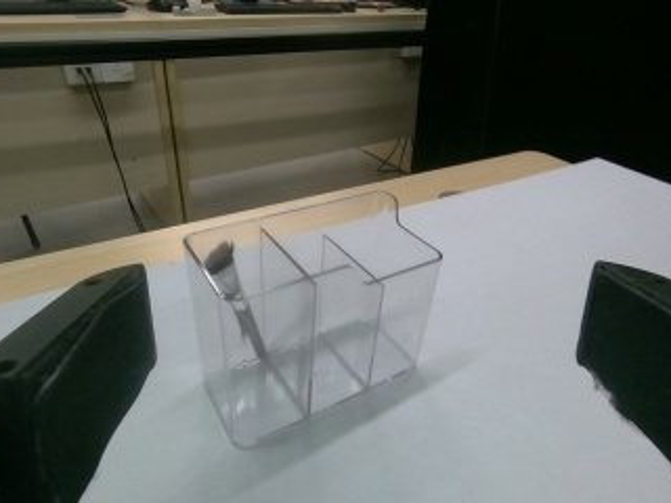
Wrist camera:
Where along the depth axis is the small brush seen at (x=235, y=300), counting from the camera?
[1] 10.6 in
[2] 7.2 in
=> 2
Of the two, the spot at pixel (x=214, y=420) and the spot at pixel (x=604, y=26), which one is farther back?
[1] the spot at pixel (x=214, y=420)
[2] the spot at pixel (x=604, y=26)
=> 2
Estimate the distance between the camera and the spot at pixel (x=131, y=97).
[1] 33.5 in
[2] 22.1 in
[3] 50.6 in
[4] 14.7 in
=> 3
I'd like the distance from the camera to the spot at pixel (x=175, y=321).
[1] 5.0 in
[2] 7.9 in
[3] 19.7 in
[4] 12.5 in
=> 4
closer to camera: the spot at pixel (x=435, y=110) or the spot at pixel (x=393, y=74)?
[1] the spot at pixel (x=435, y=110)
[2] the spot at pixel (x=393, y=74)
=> 1
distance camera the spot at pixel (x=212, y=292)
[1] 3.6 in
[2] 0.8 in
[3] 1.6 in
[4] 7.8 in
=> 4
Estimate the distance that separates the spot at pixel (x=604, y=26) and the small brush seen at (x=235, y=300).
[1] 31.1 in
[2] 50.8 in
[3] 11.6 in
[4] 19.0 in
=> 2
